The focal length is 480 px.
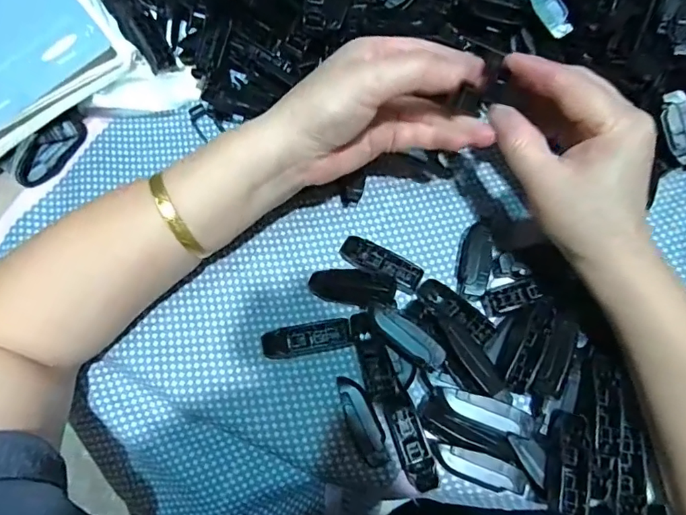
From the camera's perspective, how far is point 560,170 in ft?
0.822

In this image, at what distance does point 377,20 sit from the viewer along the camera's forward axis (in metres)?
0.334

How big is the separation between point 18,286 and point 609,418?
0.341 m

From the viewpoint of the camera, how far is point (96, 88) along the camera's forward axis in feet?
1.131

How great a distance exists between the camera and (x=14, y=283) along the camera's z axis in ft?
0.861

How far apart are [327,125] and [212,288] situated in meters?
0.140

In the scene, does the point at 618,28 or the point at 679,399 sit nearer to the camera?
the point at 679,399

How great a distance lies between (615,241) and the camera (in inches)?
9.63

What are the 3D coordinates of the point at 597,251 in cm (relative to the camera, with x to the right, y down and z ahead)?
(13.1, -0.3, 24.9)

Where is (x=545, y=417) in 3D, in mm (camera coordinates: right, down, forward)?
(120, 95, 284)

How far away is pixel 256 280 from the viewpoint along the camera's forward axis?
0.325m

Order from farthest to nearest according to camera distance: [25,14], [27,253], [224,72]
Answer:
[25,14]
[224,72]
[27,253]

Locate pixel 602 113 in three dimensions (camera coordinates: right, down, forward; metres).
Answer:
(0.126, -0.070, 0.238)

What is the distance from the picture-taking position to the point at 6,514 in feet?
0.656

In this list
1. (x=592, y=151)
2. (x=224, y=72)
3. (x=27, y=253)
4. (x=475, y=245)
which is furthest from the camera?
(x=224, y=72)

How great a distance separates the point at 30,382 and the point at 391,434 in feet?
0.695

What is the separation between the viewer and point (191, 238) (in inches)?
10.65

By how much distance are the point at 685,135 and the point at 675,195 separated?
45 mm

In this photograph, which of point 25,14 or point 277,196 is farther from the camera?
point 25,14

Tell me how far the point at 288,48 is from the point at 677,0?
10.22 inches

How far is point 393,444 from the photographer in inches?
11.40

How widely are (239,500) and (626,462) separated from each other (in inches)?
10.23

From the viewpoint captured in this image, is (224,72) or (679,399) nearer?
(679,399)
